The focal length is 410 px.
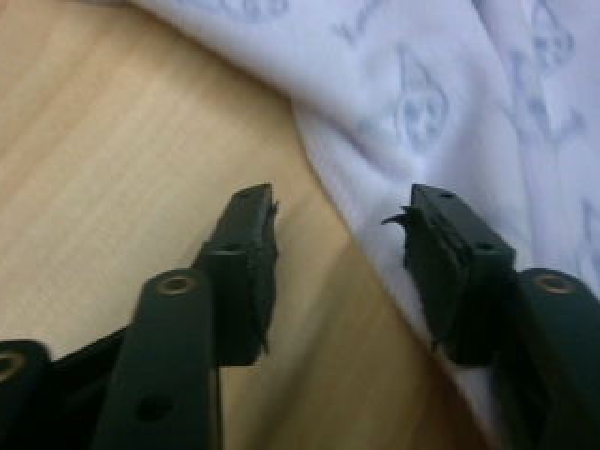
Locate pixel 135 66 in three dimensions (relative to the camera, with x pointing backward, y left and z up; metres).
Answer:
(-0.129, 0.051, 0.050)

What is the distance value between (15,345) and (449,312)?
0.074 metres

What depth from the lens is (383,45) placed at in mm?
127

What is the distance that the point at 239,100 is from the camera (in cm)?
12.9

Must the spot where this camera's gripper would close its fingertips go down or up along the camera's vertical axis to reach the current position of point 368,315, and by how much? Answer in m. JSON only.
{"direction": "down", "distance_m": 0.023}

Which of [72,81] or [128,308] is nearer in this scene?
[128,308]

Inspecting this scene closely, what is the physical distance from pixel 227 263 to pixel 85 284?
51mm

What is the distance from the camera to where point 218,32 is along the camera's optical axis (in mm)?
126

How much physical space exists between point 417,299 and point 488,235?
0.029 meters

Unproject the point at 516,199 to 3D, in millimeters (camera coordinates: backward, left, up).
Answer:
(-107, -58, 7)

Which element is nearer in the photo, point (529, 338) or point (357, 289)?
point (529, 338)

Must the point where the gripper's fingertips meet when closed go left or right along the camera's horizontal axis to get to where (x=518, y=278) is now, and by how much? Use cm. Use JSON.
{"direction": "right", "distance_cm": 2.6}

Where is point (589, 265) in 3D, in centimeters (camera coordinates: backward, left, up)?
(-11.4, -8.4, -1.2)

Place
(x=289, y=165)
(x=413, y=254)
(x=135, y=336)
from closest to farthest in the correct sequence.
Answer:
(x=135, y=336) → (x=413, y=254) → (x=289, y=165)

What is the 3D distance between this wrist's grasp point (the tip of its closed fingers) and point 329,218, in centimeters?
1.0

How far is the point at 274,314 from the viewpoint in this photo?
108 mm

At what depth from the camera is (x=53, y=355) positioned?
9.8 centimetres

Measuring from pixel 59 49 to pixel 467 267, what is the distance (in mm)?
133

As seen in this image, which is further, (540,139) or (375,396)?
(540,139)

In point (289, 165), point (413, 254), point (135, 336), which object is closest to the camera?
point (135, 336)

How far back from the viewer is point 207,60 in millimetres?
133

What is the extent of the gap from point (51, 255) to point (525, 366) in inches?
4.35

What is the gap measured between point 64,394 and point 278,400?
51 mm

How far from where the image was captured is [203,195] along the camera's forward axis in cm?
11.6

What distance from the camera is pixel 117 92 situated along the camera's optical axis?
0.408 ft

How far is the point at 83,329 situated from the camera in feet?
0.330

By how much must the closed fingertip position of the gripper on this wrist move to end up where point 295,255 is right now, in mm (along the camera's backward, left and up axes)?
(-2, 15, -7)
